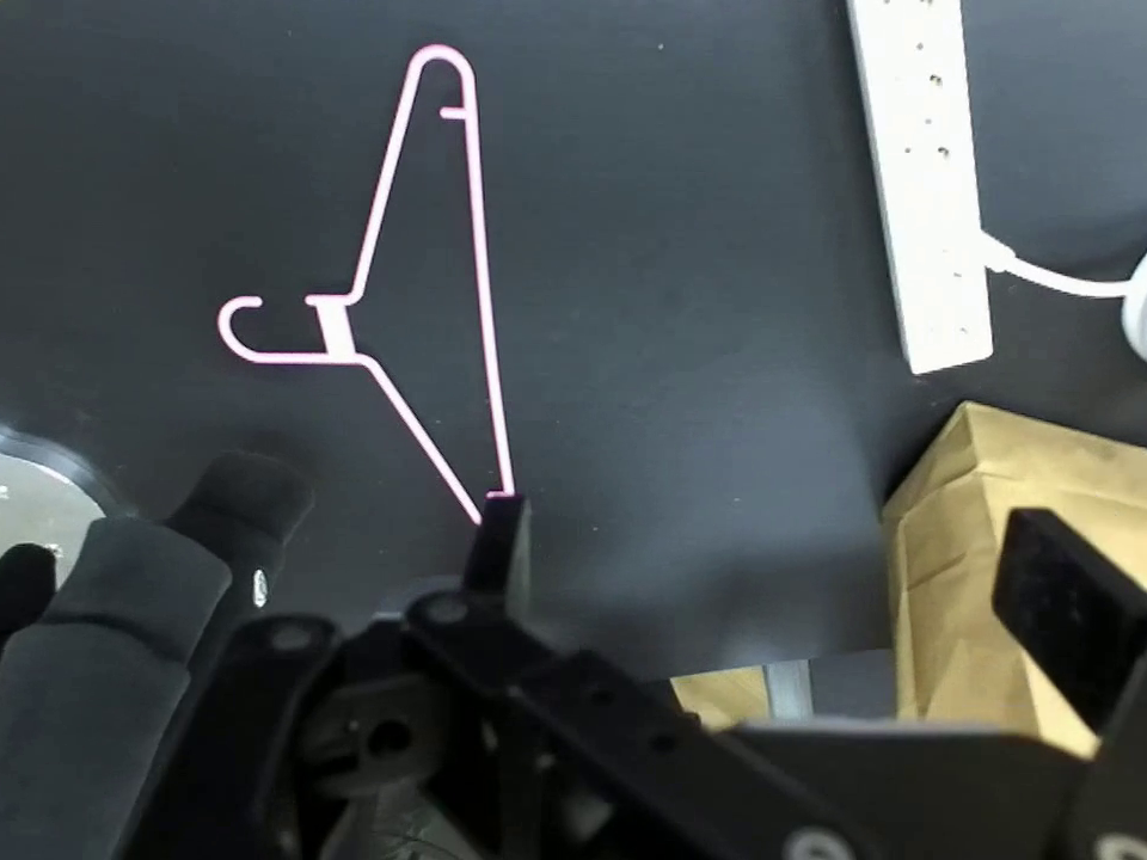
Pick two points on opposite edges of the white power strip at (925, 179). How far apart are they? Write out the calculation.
Physical span ≈ 5.5 cm
Endpoints: (880, 187), (975, 172)
Apparent span = √((975 - 880)² + (187 - 172)²) = 96 px
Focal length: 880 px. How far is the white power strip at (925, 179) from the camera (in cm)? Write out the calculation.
Depth = focal length · physical span / apparent span = 880 · 5.5 / 96 = 50.4 cm
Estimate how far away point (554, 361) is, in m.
0.641
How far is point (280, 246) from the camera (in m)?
0.595
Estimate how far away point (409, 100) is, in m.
0.531
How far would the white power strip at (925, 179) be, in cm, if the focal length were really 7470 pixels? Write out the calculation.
Depth = focal length · physical span / apparent span = 7470 · 5.5 / 96 = 428.0 cm
